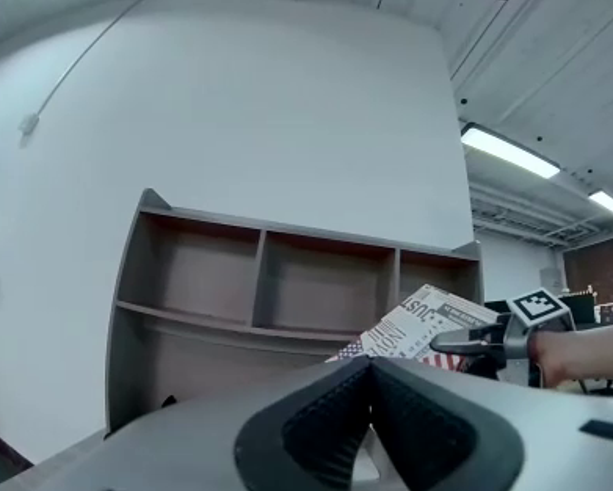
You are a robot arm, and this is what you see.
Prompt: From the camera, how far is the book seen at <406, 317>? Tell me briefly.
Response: About 0.371 m from the camera.

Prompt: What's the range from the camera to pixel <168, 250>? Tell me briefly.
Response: Roughly 0.647 m.

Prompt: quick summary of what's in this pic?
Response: A gripper's view of a grey shelf unit against a white wall, with a second gripper at the right by a printed item with big lettering and a flag pattern.

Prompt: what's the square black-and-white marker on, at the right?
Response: the other gripper

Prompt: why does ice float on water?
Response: Ice is less dense than liquid water because its molecules sit in a more open crystal structure.

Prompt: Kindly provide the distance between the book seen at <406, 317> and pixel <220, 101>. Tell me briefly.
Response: Just about 0.938 m.

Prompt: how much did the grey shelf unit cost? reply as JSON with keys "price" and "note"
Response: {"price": null, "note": "can't tell the price from a photo"}

